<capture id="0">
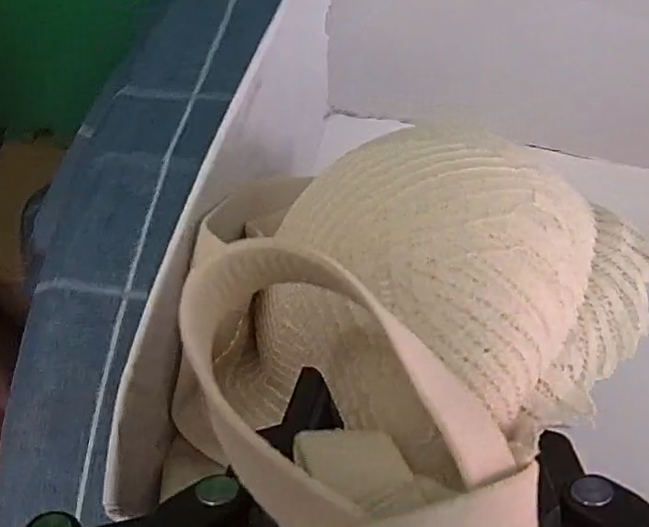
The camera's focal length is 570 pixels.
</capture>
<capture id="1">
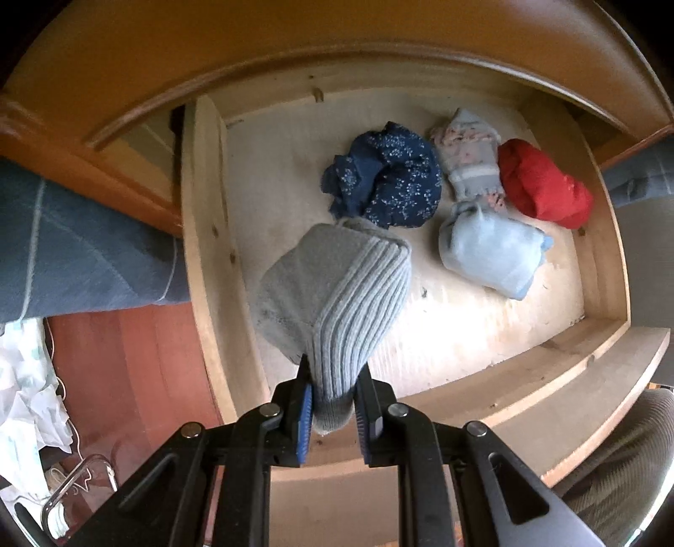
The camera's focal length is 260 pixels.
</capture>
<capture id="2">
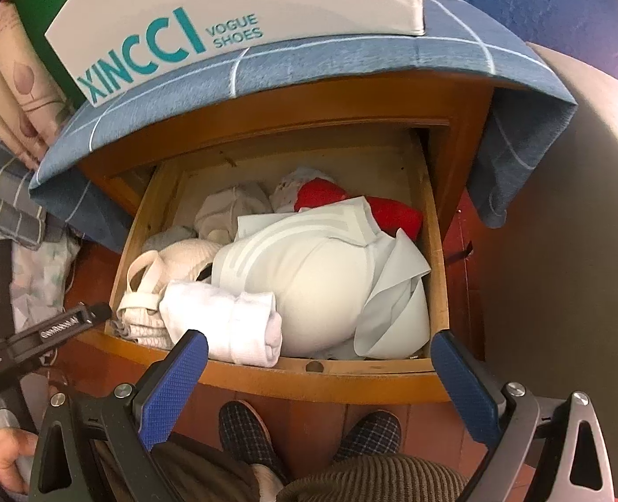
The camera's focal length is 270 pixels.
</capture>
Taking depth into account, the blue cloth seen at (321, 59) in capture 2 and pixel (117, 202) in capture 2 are 34.2 centimeters apart.
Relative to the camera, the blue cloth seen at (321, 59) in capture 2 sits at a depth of 9.8 centimeters.
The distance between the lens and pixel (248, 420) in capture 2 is 42.4 centimeters.
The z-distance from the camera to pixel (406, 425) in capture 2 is 41.2 centimeters.
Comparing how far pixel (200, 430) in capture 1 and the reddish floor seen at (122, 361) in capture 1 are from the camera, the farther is the reddish floor seen at (122, 361) in capture 1.
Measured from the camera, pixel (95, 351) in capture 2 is 64.8 centimeters away.
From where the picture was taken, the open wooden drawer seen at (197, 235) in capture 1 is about 13.9 centimeters away.
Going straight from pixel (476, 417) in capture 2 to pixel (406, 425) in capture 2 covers 46.6 centimeters.
